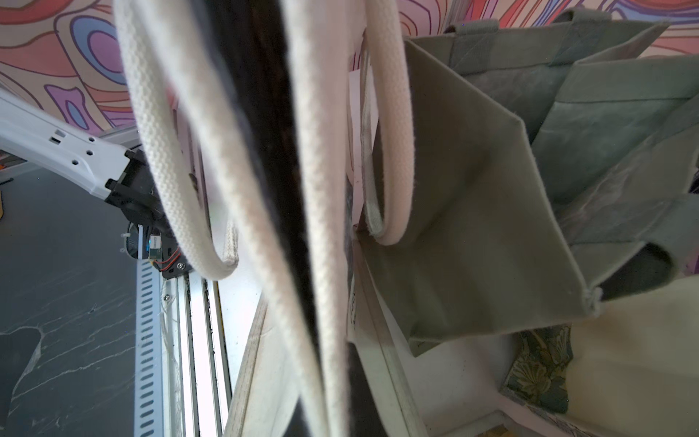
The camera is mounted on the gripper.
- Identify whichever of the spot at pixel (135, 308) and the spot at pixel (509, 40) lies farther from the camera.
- The spot at pixel (135, 308), it's more distant.
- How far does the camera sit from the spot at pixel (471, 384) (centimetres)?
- Somewhere near 33.8 cm.
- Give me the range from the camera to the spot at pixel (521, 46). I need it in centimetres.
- Around 22.7 cm.
